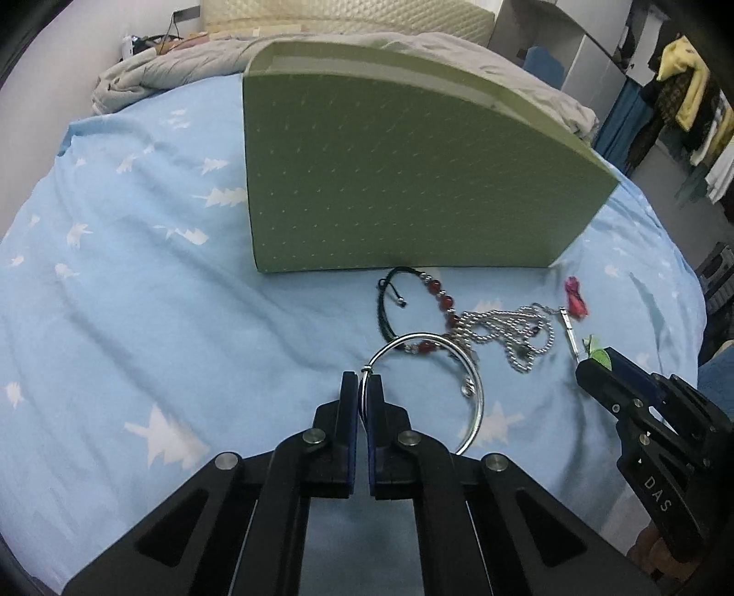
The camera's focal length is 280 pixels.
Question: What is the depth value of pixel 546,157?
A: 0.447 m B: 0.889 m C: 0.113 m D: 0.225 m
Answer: C

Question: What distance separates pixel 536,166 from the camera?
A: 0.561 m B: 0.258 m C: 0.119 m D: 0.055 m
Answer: C

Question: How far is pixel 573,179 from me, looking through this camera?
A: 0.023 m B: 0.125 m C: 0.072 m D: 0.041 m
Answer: B

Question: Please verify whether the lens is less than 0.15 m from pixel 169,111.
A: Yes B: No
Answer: B

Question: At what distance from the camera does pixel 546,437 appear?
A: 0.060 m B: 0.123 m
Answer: B

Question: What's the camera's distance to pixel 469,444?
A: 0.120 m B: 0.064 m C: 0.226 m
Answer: A

